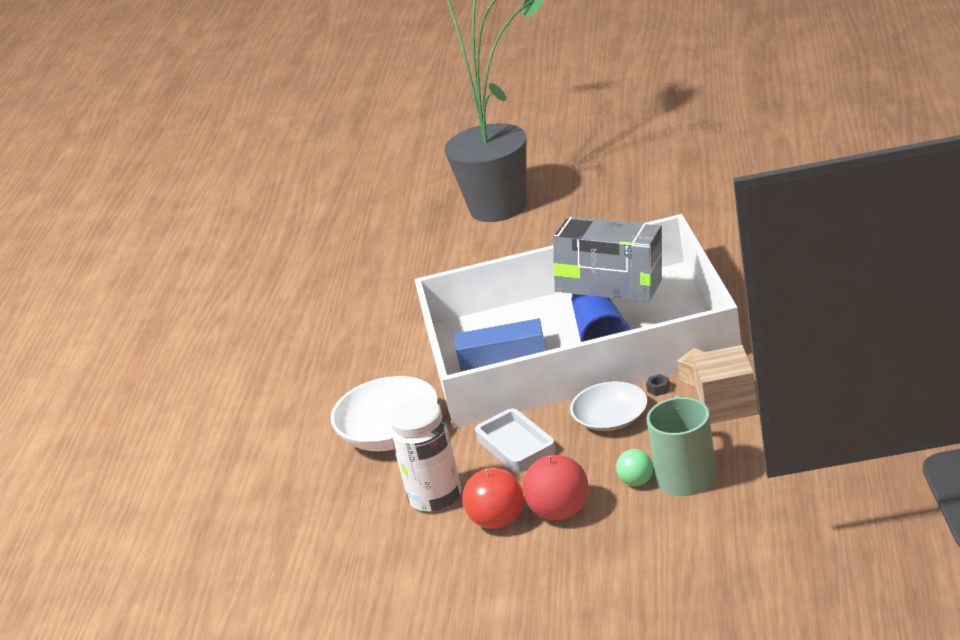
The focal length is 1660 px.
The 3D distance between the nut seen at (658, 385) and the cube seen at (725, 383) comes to 0.12 meters.
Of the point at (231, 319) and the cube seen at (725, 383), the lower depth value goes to the cube seen at (725, 383).
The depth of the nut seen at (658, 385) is 2.07 meters.
